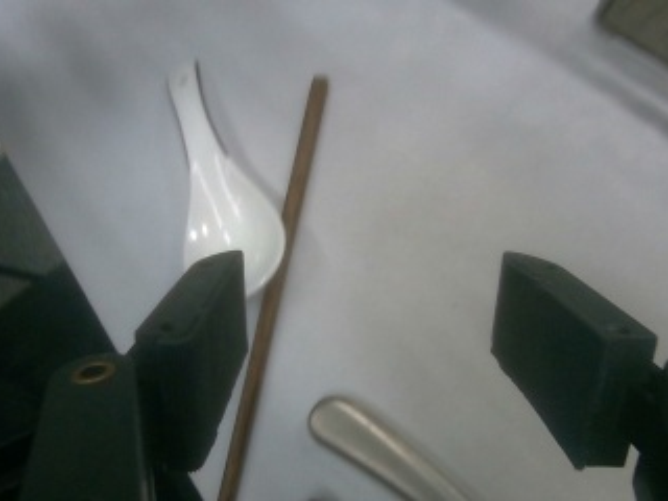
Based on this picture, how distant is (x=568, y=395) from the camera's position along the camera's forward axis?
0.075m

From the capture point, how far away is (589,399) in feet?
0.229

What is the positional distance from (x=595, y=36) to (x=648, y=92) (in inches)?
1.31

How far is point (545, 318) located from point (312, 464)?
11.2 centimetres

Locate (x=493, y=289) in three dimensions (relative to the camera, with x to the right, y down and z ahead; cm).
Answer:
(5.9, 1.4, 16.9)

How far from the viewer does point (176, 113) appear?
20.7 cm

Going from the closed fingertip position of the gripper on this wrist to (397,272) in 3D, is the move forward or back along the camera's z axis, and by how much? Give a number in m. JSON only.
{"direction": "forward", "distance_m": 0.065}

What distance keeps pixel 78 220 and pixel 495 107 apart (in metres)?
0.195

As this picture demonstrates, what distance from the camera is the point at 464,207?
0.180 meters

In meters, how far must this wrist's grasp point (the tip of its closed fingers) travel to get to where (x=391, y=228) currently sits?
0.074

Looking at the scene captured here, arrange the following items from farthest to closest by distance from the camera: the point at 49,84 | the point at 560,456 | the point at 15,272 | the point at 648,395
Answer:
1. the point at 15,272
2. the point at 49,84
3. the point at 560,456
4. the point at 648,395

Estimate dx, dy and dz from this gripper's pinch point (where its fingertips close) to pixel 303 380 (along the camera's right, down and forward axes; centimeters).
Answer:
(-1.9, 4.3, 5.8)

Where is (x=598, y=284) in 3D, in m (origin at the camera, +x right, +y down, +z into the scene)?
(0.094, 0.012, 0.163)

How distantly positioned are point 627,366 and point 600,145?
0.457 ft

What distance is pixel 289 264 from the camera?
0.611 ft

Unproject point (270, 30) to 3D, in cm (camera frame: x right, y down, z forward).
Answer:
(-3.2, -11.0, 22.5)

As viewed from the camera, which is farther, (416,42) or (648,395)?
(416,42)

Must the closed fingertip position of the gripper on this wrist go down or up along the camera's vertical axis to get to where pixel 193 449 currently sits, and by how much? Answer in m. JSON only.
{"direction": "down", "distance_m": 0.025}

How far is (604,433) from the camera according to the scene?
70 mm

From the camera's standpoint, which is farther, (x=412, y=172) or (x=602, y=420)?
(x=412, y=172)

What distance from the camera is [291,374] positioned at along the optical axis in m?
0.172

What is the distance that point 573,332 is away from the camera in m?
0.074

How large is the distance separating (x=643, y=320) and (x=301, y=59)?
17.8 cm

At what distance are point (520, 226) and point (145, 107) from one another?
18.4 cm

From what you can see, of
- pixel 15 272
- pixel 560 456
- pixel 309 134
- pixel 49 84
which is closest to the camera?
pixel 560 456

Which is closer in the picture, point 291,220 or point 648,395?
point 648,395

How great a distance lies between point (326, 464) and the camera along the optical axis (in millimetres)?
161
